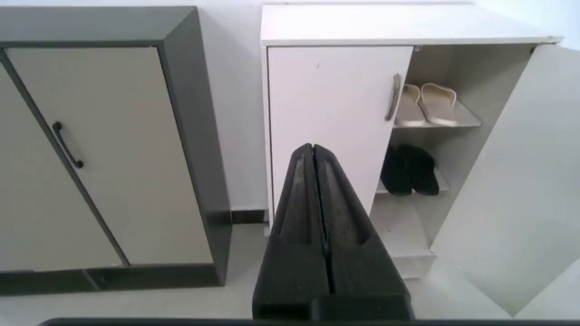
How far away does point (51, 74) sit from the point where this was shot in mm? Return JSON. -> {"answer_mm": 567}
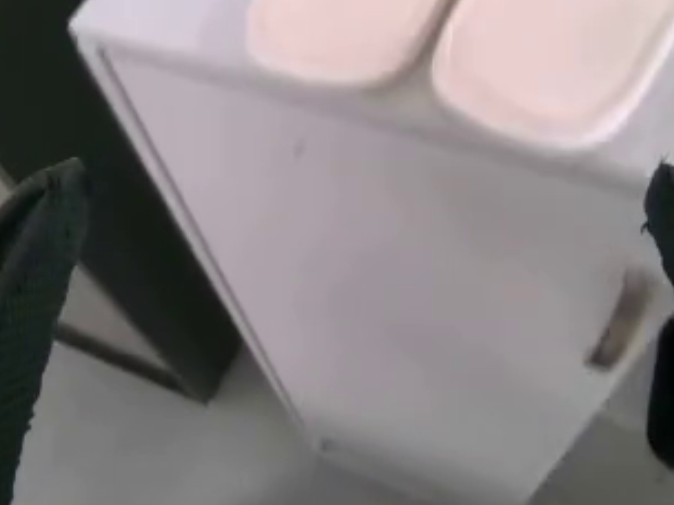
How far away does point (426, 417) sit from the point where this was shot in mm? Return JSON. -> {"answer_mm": 689}
